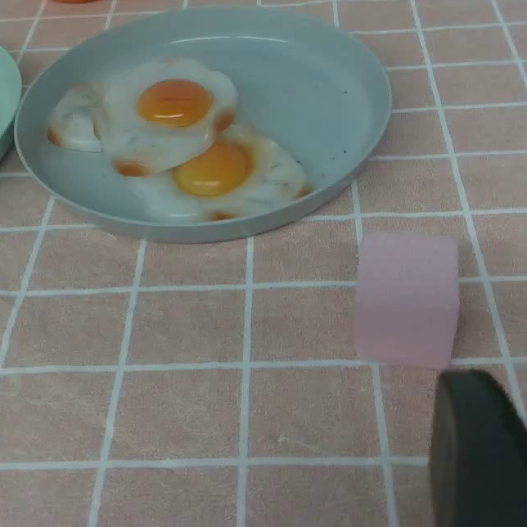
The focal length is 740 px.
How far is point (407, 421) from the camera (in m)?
0.256
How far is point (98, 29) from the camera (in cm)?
47.0
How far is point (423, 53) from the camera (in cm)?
41.8
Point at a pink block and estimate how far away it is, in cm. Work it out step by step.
Pixel: (407, 298)
Edge pixels: (402, 364), (413, 233)
Size in pixels = sqrt((413 - 402)**2 + (364 - 233)**2) = 131 px
True size ~ 4.8 cm
Depth = focal length * true size / size in pixels = 740 * 4.8 / 131 = 27.1 cm
